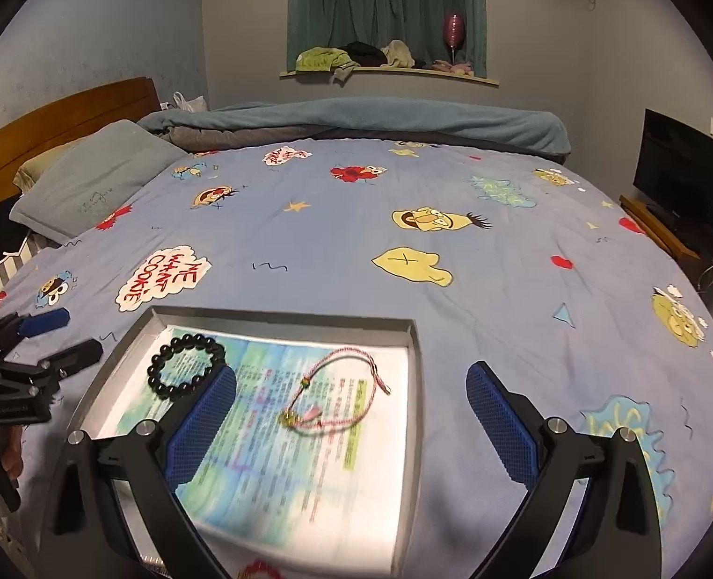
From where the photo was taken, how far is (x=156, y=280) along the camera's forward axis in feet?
1.17

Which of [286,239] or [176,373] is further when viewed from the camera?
[286,239]

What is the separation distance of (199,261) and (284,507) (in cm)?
36.0

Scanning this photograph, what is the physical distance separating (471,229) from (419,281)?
16.6 centimetres

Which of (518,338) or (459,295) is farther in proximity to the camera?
(459,295)

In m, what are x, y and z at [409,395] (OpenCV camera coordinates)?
(0.041, 0.083, 0.211)

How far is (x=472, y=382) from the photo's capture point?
0.10 metres

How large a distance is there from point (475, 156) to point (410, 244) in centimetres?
59.8

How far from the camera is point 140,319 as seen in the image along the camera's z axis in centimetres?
25.9

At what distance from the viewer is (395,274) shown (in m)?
0.34

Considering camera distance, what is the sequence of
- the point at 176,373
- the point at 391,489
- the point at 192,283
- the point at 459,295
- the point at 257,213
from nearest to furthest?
the point at 391,489, the point at 176,373, the point at 459,295, the point at 192,283, the point at 257,213

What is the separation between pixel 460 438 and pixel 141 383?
30.3 cm

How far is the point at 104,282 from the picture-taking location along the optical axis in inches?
13.95

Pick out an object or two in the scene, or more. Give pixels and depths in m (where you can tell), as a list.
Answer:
- small gold charm [288, 419]: 0.205 m
- black bead bracelet [153, 371]
- shallow grey tray [412, 336]: 0.226 m
- wooden headboard [47, 121]

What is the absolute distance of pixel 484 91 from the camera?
1603 millimetres

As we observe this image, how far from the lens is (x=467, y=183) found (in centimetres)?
58.0

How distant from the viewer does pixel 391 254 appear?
1.217ft

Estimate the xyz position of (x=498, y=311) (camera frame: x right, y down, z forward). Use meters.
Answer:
(0.154, 0.024, 0.285)
